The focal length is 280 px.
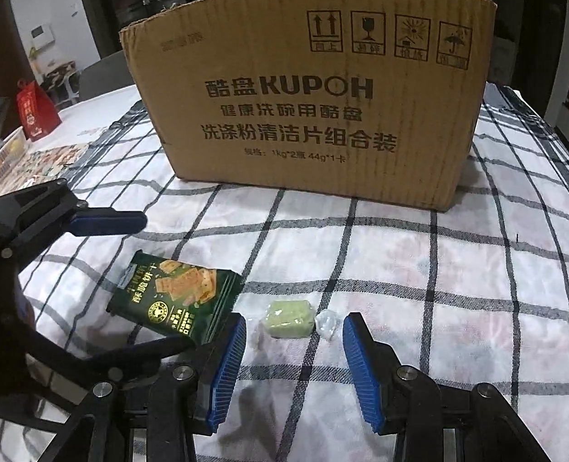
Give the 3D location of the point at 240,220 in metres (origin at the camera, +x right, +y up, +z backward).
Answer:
(-0.032, 0.007, -0.204)

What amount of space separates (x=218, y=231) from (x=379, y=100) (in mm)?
139

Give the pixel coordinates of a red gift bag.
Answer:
(34, 112)

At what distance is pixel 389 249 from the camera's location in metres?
0.169

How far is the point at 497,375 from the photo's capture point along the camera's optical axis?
104mm

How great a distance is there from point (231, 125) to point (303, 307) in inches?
5.01

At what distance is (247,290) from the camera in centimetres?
16.6

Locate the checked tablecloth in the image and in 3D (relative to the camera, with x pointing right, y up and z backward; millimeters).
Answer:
(472,294), at (113, -37, -139)

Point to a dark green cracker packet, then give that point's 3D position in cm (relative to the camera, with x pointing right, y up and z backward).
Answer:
(174, 294), at (-6.7, -3.8, -15.7)

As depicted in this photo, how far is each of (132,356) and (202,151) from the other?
157 millimetres

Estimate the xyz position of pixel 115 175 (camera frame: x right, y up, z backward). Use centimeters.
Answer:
(-20.3, 6.9, -28.9)

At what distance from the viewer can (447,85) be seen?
112 millimetres

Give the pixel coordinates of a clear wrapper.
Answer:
[287,317]

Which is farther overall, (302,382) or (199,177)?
(199,177)

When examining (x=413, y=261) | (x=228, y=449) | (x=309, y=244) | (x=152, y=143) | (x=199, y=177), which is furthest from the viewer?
(x=152, y=143)

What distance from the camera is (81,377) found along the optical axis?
0.086 meters

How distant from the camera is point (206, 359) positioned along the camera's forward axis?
0.275 ft

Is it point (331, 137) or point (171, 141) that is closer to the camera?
point (331, 137)

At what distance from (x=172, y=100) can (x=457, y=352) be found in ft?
0.788

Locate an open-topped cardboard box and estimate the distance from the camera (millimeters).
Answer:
[313,112], 155 millimeters

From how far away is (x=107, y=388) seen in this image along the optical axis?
6.3 centimetres

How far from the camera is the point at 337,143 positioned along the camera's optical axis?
0.167 meters
